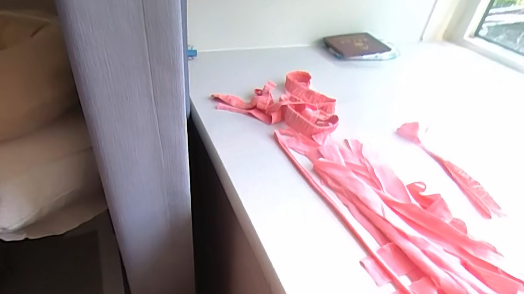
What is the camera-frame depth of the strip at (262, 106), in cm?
59.5
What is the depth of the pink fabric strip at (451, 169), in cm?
49.2
